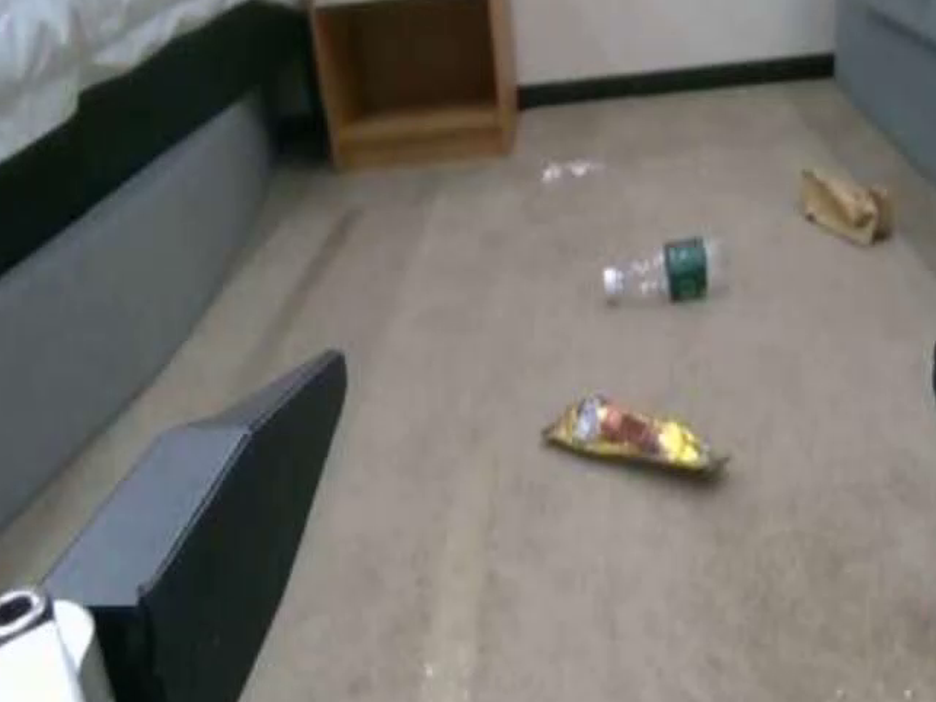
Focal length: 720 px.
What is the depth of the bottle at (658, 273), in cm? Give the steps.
Actual span ≈ 17.2 cm
Edges: (604, 281), (722, 264)
Span in the image = sqrt((722 - 604)^2 + (281 - 264)^2) = 119 px
Distance from the camera = focal length * actual span / span in the image = 720 * 17.2 / 119 = 104.1 cm
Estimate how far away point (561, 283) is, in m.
1.108
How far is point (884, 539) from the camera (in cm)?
65.3
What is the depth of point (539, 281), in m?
1.123
